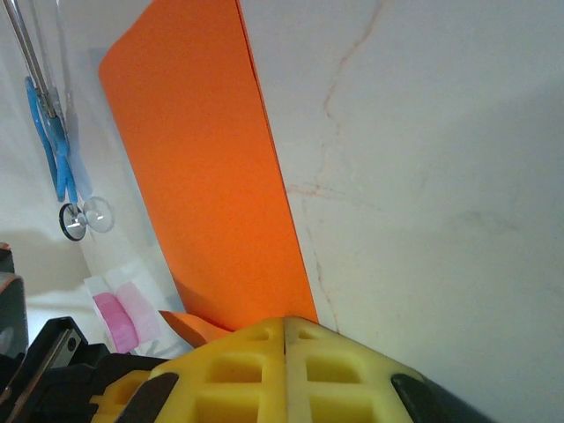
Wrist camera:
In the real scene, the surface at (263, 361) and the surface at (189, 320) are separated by 8.6 cm, point to point.
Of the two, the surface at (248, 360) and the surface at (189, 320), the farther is the surface at (189, 320).
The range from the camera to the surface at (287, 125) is 7.1 cm.
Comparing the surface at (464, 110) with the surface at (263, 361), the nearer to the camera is the surface at (464, 110).
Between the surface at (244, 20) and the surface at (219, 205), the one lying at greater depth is the surface at (219, 205).
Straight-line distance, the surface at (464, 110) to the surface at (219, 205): 7.4 cm.
